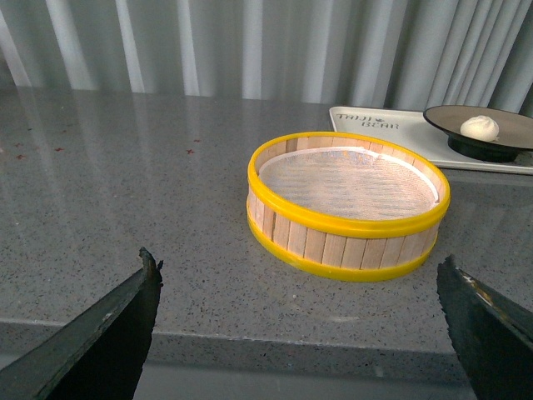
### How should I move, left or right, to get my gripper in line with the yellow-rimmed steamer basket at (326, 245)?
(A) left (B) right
(B)

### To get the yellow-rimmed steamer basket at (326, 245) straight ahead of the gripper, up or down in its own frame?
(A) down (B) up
(A)

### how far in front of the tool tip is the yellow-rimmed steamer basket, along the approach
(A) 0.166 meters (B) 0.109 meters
(A)

